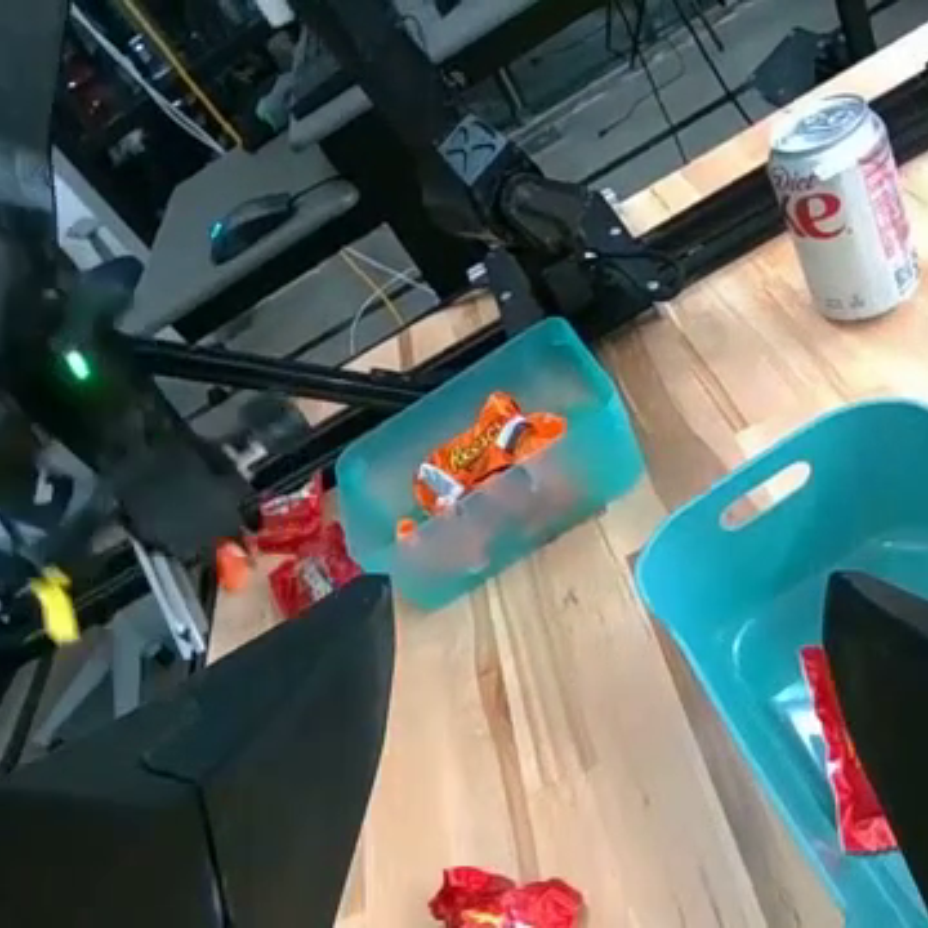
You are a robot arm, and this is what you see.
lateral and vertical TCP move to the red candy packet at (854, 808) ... right by 4.3 inches, down by 7.2 inches
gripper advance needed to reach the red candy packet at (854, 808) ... 6.3 inches
